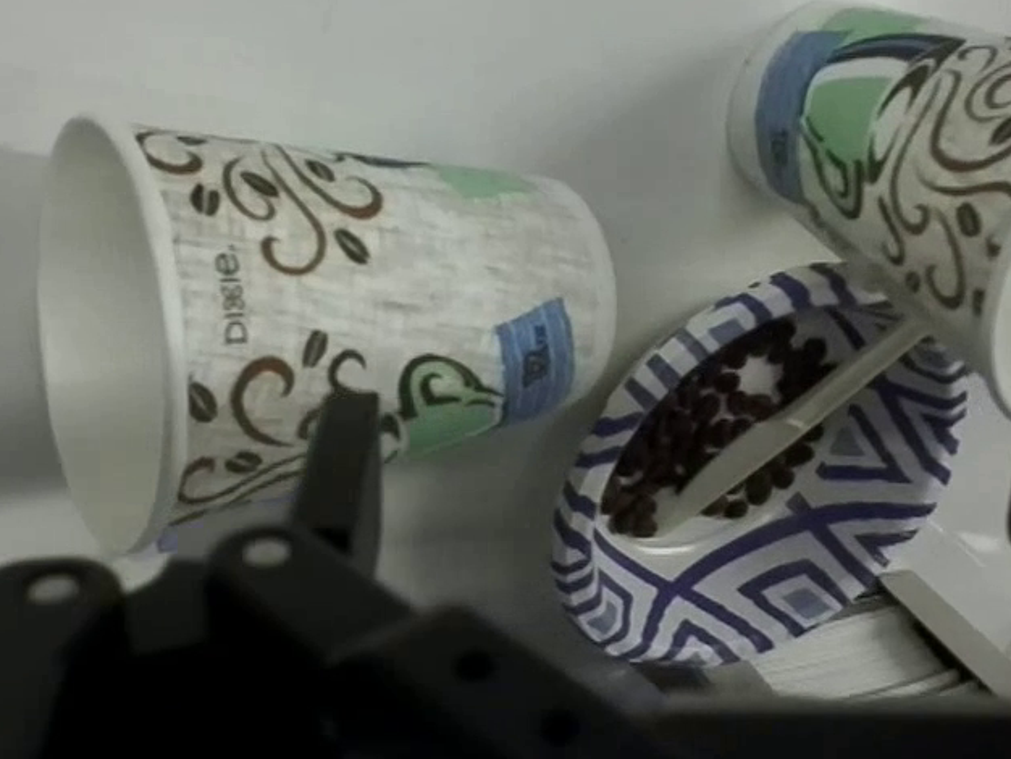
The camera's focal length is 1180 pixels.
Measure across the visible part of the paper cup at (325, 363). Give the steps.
Real size: about 12.8 cm
Endpoints: (40, 327), (579, 396)
Size in the image = sqrt((579 - 40)^2 + (396 - 327)^2) = 543 px
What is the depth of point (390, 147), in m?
0.30
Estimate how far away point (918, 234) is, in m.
0.27
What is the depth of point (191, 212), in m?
0.22
